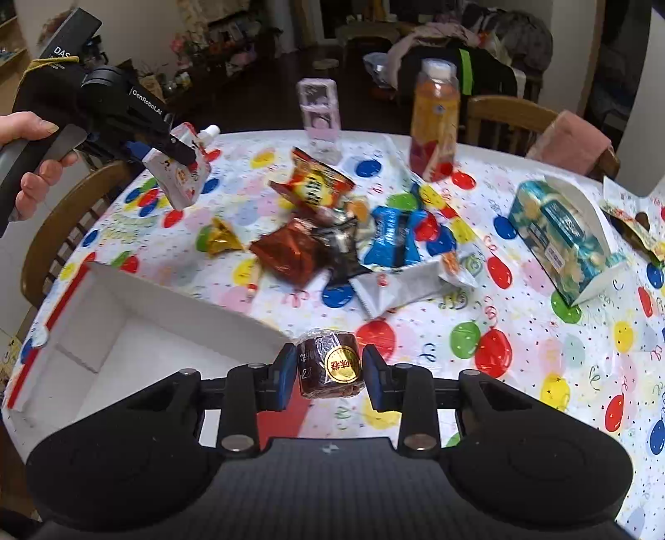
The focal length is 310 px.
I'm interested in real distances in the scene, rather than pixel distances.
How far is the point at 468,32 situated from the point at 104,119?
2218 millimetres

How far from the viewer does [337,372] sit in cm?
13.9

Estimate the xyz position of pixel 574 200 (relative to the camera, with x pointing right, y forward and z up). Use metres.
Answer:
(0.288, 0.274, 0.090)

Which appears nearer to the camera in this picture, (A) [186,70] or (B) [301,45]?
(A) [186,70]

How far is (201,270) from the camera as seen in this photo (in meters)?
0.392

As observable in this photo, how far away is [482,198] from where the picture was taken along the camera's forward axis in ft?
1.373

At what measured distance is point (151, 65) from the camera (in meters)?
2.061

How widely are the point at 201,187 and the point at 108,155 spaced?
0.110 m

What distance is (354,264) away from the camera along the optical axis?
342 mm

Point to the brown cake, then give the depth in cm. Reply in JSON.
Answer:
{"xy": [329, 368], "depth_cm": 14.0}

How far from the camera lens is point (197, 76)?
240.6 cm

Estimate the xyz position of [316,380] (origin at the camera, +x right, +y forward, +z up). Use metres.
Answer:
(-0.006, 0.138, -0.048)

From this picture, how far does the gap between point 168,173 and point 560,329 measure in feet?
1.476

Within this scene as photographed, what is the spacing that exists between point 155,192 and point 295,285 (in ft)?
1.266

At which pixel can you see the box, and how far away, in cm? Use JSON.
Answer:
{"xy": [125, 332], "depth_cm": 34.4}

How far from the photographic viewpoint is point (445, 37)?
1354mm

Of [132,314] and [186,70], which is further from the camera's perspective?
[186,70]

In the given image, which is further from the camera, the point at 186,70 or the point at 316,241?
the point at 186,70

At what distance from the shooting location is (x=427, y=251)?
0.371m
